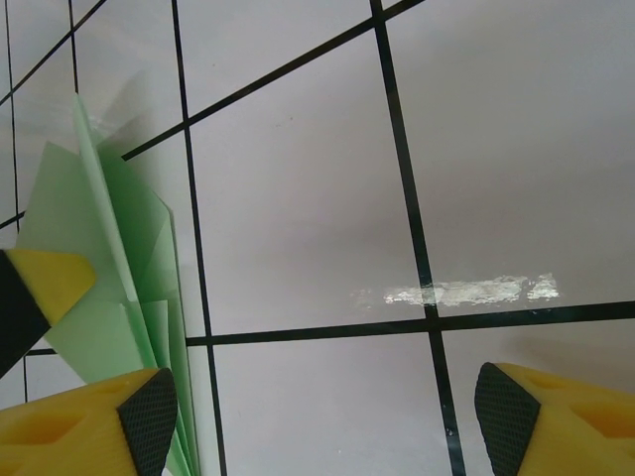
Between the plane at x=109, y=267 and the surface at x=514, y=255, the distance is 7.3 inches.
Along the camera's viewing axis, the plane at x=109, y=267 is 7.8 inches out.
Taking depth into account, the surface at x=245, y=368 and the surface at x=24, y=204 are 9.4 inches apart.
